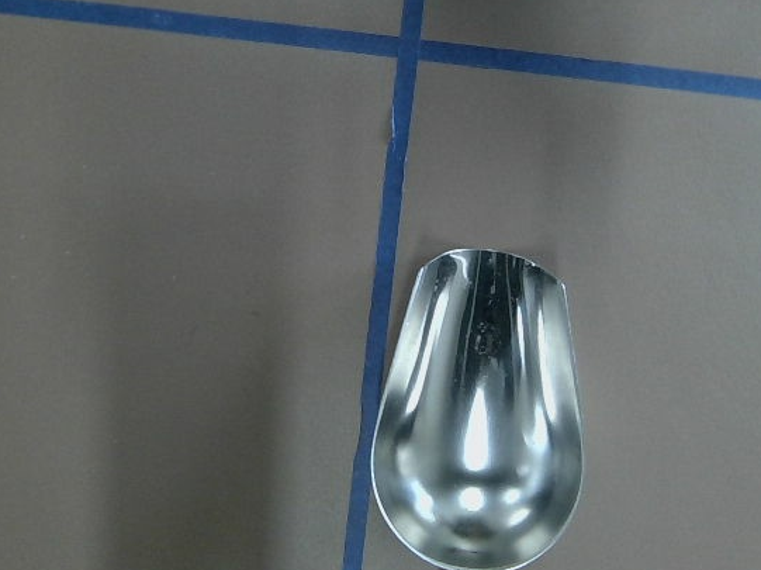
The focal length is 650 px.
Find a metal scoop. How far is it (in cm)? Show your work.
Location: (480, 417)
Opposite edges: (374, 435), (583, 452)
Size in the image = √((583 - 374)² + (452 - 435)²) = 210 px
Actual size ≈ 10.2 cm
Depth = focal length × actual size / size in the image = 650 × 10.2 / 210 = 31.6 cm
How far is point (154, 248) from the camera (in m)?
0.326
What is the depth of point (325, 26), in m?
0.319
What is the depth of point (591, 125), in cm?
32.6
